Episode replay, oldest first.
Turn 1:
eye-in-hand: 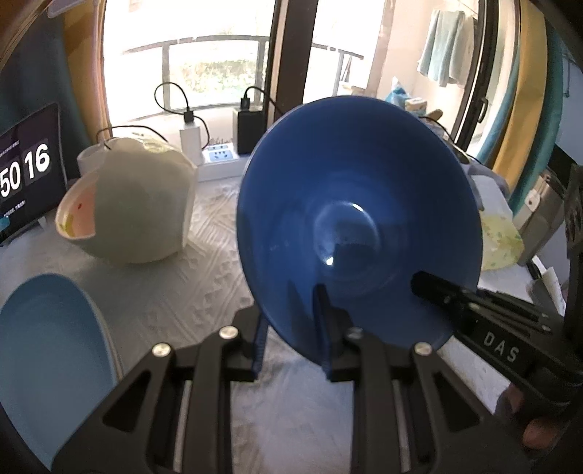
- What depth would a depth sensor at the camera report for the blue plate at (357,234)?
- 0.179 m
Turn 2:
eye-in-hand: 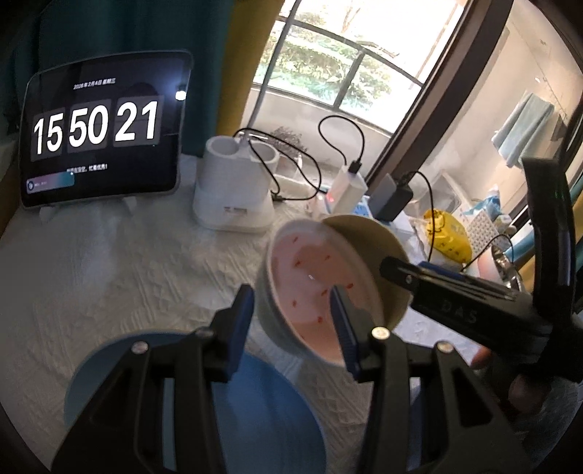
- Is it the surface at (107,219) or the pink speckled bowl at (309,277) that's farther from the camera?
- The surface at (107,219)
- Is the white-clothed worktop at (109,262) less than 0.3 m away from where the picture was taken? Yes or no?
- Yes
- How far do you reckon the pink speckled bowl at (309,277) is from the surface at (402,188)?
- 0.218 m
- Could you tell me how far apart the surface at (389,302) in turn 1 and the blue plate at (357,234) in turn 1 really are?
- 0.062 m
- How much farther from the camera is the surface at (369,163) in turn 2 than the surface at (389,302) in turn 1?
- 1.740 m
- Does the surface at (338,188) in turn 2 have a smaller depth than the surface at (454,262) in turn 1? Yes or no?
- No
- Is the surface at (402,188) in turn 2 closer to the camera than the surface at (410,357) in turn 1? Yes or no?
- No
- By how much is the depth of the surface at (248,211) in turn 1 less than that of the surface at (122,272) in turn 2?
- 0.071 m
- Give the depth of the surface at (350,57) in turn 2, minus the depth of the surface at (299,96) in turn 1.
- 0.862 m
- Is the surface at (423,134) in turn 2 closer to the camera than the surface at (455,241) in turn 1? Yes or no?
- No
